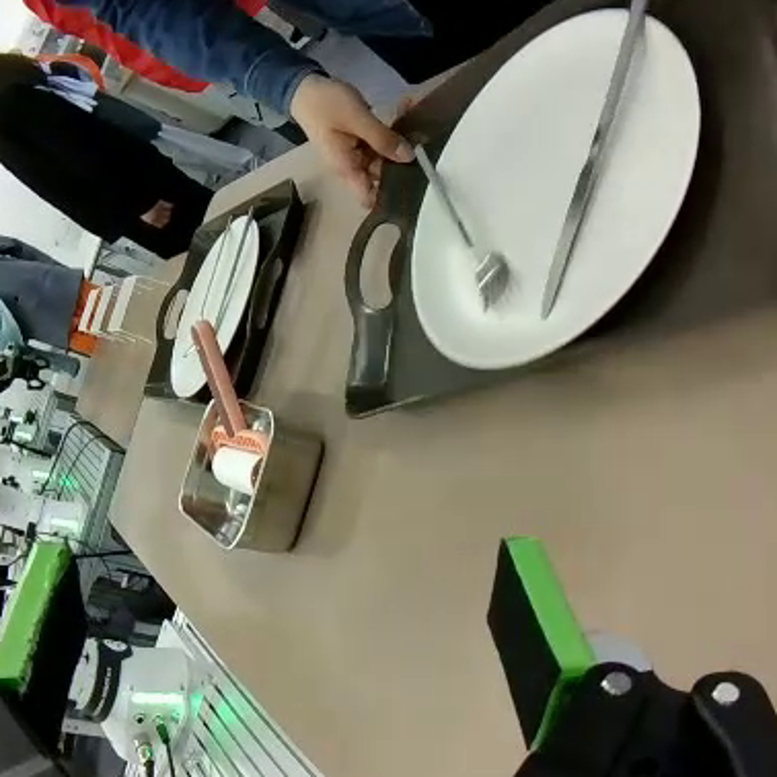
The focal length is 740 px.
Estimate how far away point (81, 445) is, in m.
2.64
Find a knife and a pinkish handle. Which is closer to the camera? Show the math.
Knife: at (578, 206), depth ≈ 42.6 cm
Pinkish handle: at (204, 336), depth ≈ 65.6 cm
Depths: 42.6 < 65.6
Closer: knife
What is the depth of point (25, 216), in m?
4.38
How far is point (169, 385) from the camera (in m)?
1.09
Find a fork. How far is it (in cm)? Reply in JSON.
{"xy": [492, 268], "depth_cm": 47.7}
